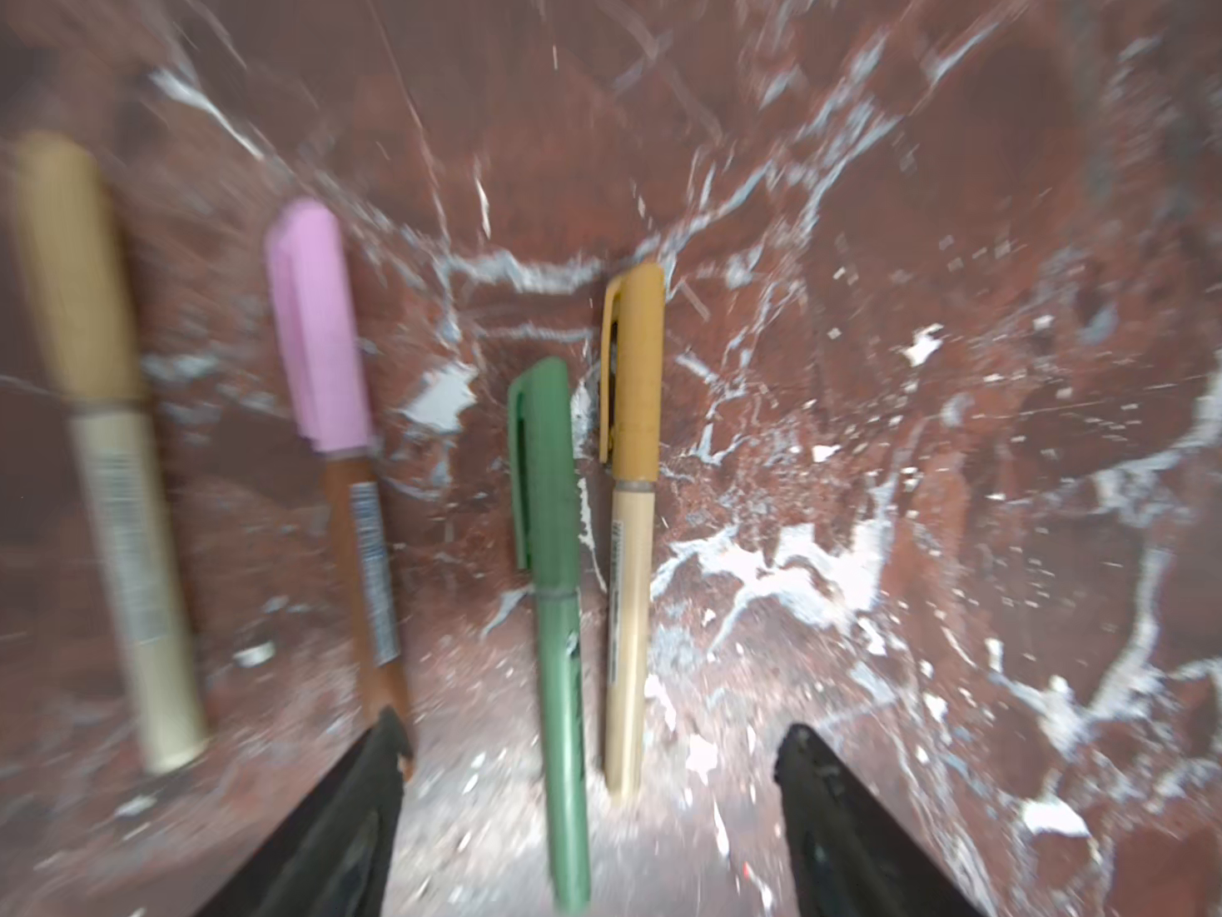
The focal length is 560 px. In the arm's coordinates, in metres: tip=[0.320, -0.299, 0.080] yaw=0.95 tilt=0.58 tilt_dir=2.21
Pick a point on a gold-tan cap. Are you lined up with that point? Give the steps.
Gold-tan cap: pixel (631, 376)
Going straight down, the gripper lands at: (540, 659)
Error right in the picture ≈ 0.025 m
Error up in the picture ≈ 0.072 m
Picture right, in the arm's axes = (cos(yaw), sin(yaw)) = (cos(0.95), sin(0.95)) = (0.582, 0.813)
Picture up, in the arm's axes = (-sin(yaw), cos(yaw)) = (-0.813, 0.582)
Move = error right * picture right + error up * picture up = 0.025 * (0.582, 0.813) + 0.072 * (-0.813, 0.582) = (-0.044, 0.062) m
Target = tip + move = (0.320, -0.299) + (-0.044, 0.062) = (0.276, -0.237) m
Distance to move = sqrt((-0.044)^2 + 0.062^2) = 0.076 m
Lined up (within 0.02 m)? 0.076 >= 0.02, so no
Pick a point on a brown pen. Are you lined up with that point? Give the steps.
Brown pen: pixel (369, 590)
Going straight down, the gripper lands at: (540, 659)
Error right in the picture ≈ -0.043 m
Error up in the picture ≈ 0.019 m
Picture right, in the arm's axes = (cos(yaw), sin(yaw)) = (cos(0.95), sin(0.95)) = (0.582, 0.813)
Picture up, in the arm's axes = (-sin(yaw), cos(yaw)) = (-0.813, 0.582)
Move = error right * picture right + error up * picture up = -0.043 * (0.582, 0.813) + 0.019 * (-0.813, 0.582) = (-0.040, -0.024) m
Target = tip + move = (0.320, -0.299) + (-0.040, -0.024) = (0.280, -0.323) m
Distance to move = sqrt((-0.040)^2 + (-0.024)^2) = 0.047 m
Lined up (within 0.02 m)? 0.047 >= 0.02, so no
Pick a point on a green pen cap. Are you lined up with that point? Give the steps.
Green pen cap: pixel (539, 460)
Going straight down, the gripper lands at: (540, 659)
Error right in the picture ≈ 0.000 m
Error up in the picture ≈ 0.050 m
Picture right, in the arm's axes = (cos(yaw), sin(yaw)) = (cos(0.95), sin(0.95)) = (0.582, 0.813)
Picture up, in the arm's axes = (-sin(yaw), cos(yaw)) = (-0.813, 0.582)
Move = error right * picture right + error up * picture up = 0.000 * (0.582, 0.813) + 0.050 * (-0.813, 0.582) = (-0.041, 0.029) m
Target = tip + move = (0.320, -0.299) + (-0.041, 0.029) = (0.279, -0.270) m
Distance to move = sqrt((-0.041)^2 + 0.029^2) = 0.050 m
Lined up (within 0.02 m)? 0.050 >= 0.02, so no
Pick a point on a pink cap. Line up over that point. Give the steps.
Pink cap: pixel (316, 331)
Going straight down, the gripper lands at: (540, 659)
Error right in the picture ≈ -0.057 m
Error up in the picture ≈ 0.080 m
Picture right, in the arm's axes = (cos(yaw), sin(yaw)) = (cos(0.95), sin(0.95)) = (0.582, 0.813)
Picture up, in the arm's axes = (-sin(yaw), cos(yaw)) = (-0.813, 0.582)
Move = error right * picture right + error up * picture up = -0.057 * (0.582, 0.813) + 0.080 * (-0.813, 0.582) = (-0.098, 0.000) m
Target = tip + move = (0.320, -0.299) + (-0.098, 0.000) = (0.222, -0.299) m
Distance to move = sqrt((-0.098)^2 + 0.000^2) = 0.098 m
Lined up before moving (within 0.02 m)? 0.098 >= 0.02, so no
